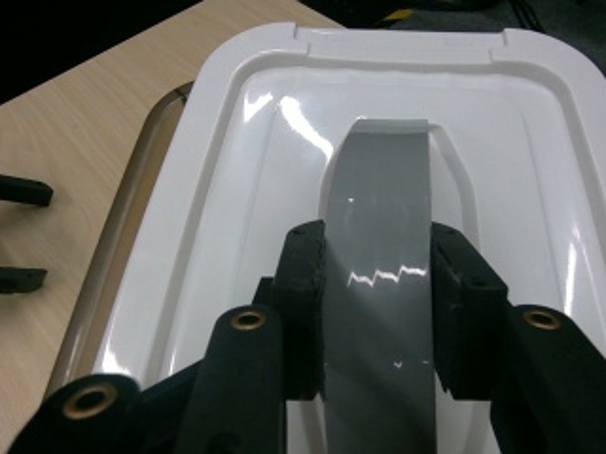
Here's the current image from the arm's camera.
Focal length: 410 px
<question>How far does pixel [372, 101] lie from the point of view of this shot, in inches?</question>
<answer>6.9 in</answer>
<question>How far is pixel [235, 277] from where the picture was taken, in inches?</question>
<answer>5.4 in</answer>
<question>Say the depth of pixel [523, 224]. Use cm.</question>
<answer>13.7 cm</answer>
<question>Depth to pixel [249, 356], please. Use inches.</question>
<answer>2.4 in</answer>
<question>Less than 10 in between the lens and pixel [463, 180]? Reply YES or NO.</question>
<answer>YES</answer>
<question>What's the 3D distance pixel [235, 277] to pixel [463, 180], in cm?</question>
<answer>9.2 cm</answer>
